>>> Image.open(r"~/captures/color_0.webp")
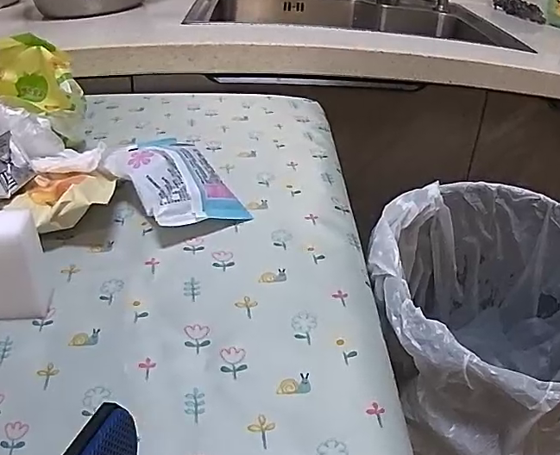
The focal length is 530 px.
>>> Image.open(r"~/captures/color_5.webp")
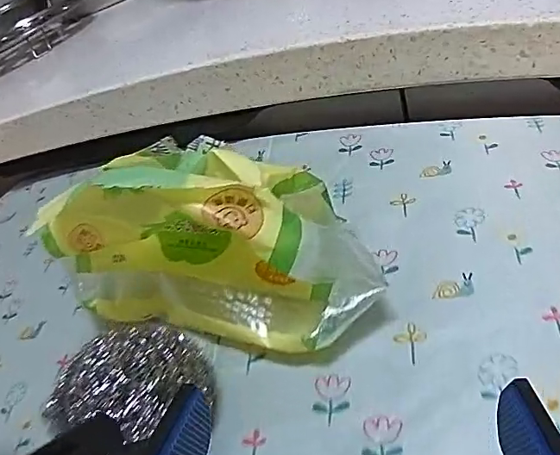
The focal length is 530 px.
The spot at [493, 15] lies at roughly 31 cm from the camera.
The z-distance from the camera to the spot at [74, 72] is 48 cm.
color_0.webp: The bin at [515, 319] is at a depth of 55 cm.
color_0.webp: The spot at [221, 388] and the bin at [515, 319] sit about 40 cm from each other.
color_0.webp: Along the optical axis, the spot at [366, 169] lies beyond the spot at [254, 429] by 52 cm.
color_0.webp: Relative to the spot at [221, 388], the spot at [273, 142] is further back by 27 cm.
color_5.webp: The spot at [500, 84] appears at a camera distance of 33 cm.
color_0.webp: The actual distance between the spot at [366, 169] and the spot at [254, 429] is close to 58 cm.
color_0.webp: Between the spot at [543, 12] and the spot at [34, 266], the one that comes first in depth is the spot at [34, 266].
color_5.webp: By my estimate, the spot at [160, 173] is 20 cm from the camera.
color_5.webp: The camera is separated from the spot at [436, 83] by 34 cm.
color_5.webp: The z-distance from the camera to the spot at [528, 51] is 30 cm.
